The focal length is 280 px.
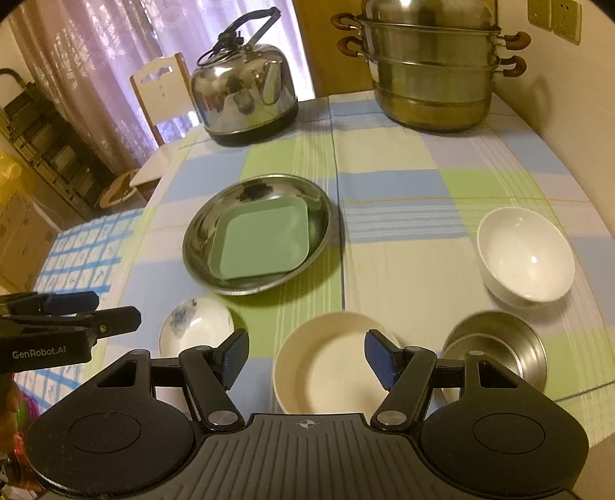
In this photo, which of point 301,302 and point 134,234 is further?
point 134,234

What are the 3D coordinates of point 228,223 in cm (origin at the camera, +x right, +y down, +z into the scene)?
(-11.9, -6.5, 42.9)

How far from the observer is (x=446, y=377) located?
80 millimetres

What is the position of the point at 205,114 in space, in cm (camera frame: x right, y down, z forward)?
(-21.7, -32.6, 53.1)

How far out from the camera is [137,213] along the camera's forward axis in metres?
1.008

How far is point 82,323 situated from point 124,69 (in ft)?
5.926

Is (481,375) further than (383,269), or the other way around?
(383,269)

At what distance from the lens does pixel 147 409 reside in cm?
5.4

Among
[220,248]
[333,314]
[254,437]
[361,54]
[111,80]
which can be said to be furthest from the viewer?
[111,80]

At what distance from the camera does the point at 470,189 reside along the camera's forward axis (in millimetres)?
373

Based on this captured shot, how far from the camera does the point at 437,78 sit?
369 millimetres

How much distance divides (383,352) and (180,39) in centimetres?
171.5

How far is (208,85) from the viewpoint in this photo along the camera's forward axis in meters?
0.470

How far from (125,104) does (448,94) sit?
1824 mm

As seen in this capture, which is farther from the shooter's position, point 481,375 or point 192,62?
point 192,62

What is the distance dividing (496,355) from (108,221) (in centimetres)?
137.3

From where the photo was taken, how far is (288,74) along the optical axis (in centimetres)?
50.2

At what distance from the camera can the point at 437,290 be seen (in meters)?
0.299

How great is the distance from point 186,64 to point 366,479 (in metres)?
1.752

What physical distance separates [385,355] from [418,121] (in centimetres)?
49.7

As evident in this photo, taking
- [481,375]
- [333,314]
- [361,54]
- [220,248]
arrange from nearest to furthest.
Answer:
1. [481,375]
2. [333,314]
3. [220,248]
4. [361,54]

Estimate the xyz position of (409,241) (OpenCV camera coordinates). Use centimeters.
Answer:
(13.1, -3.1, 34.6)

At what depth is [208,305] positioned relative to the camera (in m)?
0.335
